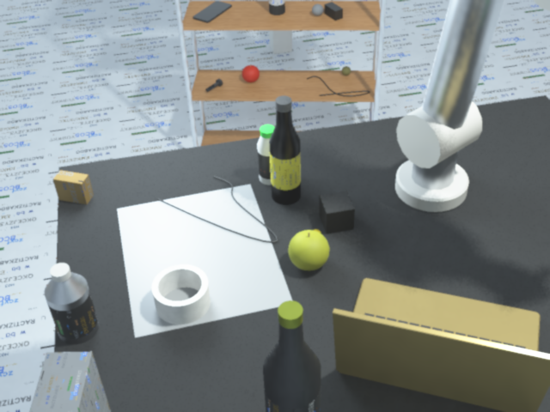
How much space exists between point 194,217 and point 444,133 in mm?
509

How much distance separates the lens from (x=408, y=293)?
50.34 inches

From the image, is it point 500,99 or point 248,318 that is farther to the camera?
point 500,99

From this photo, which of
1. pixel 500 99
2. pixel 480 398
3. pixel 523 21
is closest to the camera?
pixel 480 398

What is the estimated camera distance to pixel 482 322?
4.019ft

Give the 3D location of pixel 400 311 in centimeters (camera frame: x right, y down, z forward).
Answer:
(21.3, 17.9, 124.9)

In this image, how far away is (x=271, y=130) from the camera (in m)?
1.459

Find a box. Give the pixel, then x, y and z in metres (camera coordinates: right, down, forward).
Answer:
(73,187), at (-0.406, -0.037, 1.479)

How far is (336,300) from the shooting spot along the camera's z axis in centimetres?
128.6

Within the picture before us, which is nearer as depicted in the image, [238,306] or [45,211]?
[238,306]

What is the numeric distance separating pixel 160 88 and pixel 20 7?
129.7 cm

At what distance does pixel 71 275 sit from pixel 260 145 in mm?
481

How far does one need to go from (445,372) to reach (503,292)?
0.287 metres

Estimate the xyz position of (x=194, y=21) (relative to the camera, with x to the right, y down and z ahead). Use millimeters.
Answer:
(-296, -683, 2708)

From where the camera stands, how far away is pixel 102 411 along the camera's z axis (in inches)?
39.84

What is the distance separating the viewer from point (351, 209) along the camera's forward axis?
4.544 feet

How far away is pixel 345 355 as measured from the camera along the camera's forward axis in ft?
3.656

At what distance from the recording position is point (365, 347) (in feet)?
3.518
